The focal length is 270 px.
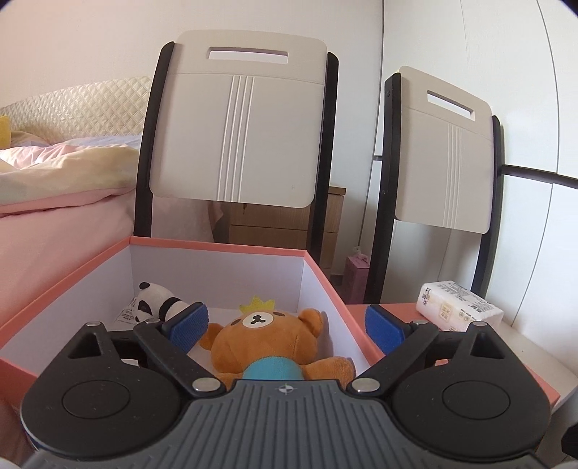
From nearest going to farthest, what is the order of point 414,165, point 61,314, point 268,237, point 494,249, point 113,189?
1. point 61,314
2. point 113,189
3. point 414,165
4. point 494,249
5. point 268,237

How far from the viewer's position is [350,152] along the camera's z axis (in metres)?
1.299

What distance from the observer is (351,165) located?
1.322 metres

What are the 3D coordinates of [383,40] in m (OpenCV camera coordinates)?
(0.542, -1.125, 1.111)

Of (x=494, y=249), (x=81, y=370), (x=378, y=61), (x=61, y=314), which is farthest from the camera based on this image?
(x=378, y=61)

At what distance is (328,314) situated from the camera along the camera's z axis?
0.292 metres

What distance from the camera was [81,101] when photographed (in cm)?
94.8

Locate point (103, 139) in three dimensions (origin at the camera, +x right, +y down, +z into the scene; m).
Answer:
(-0.673, -0.383, 0.775)

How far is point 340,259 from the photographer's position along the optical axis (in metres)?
1.445

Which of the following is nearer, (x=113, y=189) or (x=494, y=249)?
(x=113, y=189)

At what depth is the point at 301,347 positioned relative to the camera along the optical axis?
25.1 cm

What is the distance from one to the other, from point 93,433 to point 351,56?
1548 millimetres

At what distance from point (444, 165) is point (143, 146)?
0.581 m

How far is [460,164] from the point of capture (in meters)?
0.478

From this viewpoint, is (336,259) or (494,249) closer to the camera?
(494,249)

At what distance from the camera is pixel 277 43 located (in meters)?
0.399

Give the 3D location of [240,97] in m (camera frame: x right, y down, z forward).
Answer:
(-0.078, -0.251, 0.413)

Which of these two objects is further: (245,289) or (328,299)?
(245,289)

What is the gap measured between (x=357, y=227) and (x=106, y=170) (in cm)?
125.6

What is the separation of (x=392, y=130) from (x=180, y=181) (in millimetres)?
393

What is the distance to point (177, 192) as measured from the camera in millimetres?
431

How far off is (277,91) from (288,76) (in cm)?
3.8

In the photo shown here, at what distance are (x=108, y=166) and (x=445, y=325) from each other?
0.620m
